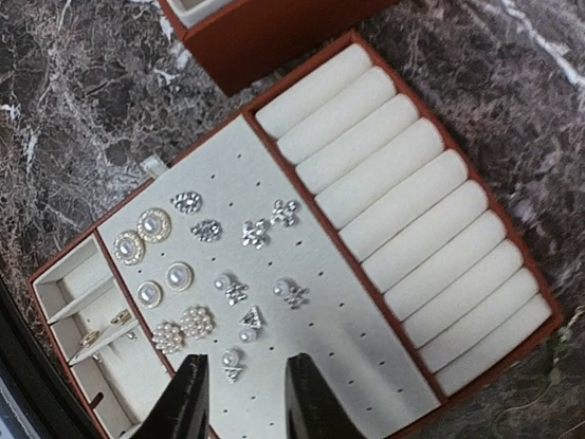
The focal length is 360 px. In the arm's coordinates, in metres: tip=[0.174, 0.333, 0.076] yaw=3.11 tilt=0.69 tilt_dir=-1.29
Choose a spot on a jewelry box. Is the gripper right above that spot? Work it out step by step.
Jewelry box: pixel (327, 227)
Spot straight below the gripper: (274, 338)
Gap right in the picture ≈ 0.021 m
Gap up in the picture ≈ 0.044 m
Picture right, in the arm's axes = (cos(yaw), sin(yaw)) = (cos(3.11), sin(3.11)) = (-1.000, 0.032)
Picture up, in the arm's axes = (-sin(yaw), cos(yaw)) = (-0.032, -1.000)
Move = gap right · picture right + gap up · picture up = 0.021 · (-1.000, 0.032) + 0.044 · (-0.032, -1.000) = (-0.022, -0.043) m
Goal = tip + move = (0.174, 0.333) + (-0.022, -0.043) = (0.152, 0.290) m
Length of the move = √((-0.022)² + (-0.043)²) = 0.048 m
Lined up (within 0.02 m)? 0.048 ≥ 0.02, so no
